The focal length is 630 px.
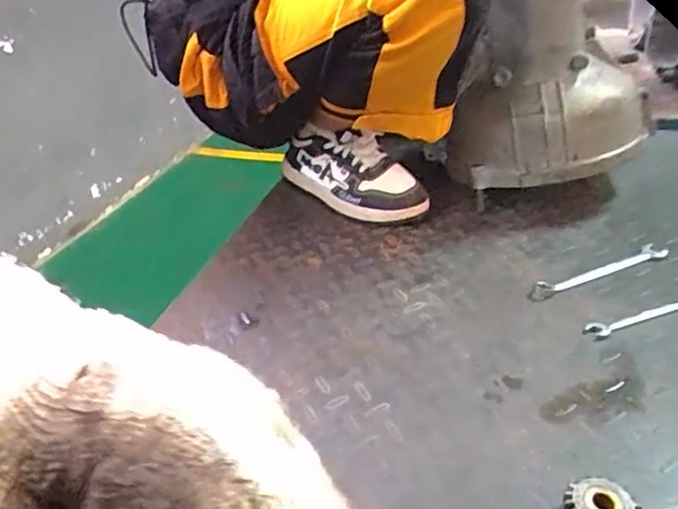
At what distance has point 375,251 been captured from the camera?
2.619ft

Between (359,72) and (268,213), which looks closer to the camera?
(359,72)

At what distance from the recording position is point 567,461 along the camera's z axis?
50.9 cm

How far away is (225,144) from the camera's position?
2.751 metres

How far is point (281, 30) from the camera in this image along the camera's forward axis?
2.328ft

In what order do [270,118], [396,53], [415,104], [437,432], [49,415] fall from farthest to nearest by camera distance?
[270,118], [415,104], [396,53], [437,432], [49,415]

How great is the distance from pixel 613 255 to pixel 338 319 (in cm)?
33.3

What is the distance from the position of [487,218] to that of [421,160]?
13.4 cm

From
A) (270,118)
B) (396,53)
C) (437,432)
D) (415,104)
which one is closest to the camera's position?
(437,432)

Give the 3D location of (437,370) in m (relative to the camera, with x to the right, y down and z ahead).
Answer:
(0.092, 0.109, 0.599)

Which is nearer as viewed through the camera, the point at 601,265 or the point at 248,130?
the point at 601,265

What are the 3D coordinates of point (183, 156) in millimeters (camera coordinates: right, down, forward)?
(-649, -410, 2605)

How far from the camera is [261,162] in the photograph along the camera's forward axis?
2.660 m

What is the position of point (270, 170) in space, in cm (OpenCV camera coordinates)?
(-29.4, -35.8, 269.6)

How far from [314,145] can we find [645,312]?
1.509ft

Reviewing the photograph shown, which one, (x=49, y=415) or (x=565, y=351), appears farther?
(x=565, y=351)

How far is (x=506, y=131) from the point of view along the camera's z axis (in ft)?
2.714

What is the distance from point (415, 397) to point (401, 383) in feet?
0.068

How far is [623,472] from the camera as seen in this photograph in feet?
1.621

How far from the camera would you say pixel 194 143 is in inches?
101.67

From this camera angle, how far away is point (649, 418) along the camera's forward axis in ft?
1.779

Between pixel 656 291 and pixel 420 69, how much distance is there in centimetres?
33.8

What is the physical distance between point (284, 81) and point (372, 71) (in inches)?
4.74
